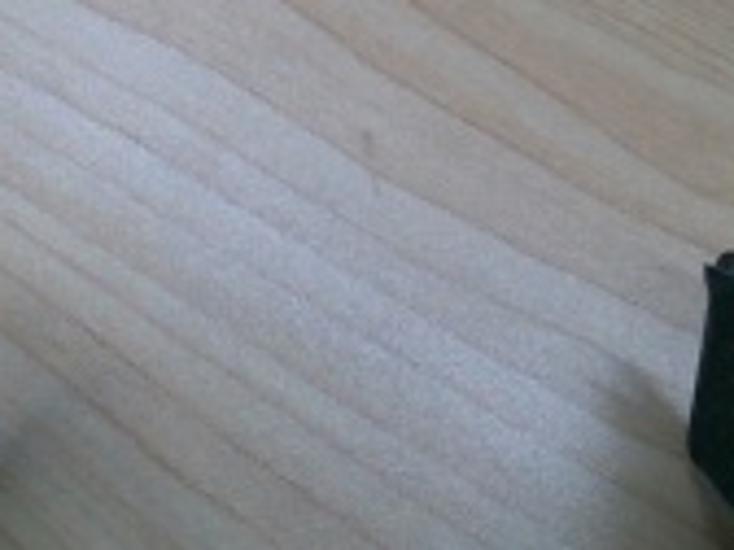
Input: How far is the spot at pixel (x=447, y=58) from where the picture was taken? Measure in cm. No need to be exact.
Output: 13 centimeters
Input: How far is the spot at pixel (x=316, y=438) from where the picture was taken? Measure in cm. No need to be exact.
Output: 10 centimeters
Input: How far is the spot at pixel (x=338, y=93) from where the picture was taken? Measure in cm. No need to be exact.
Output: 13 centimeters
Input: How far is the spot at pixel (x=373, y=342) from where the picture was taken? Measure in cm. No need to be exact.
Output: 11 centimeters
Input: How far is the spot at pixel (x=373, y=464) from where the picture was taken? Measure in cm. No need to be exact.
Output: 10 centimeters
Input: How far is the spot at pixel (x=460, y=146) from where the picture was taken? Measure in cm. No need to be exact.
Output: 12 centimeters
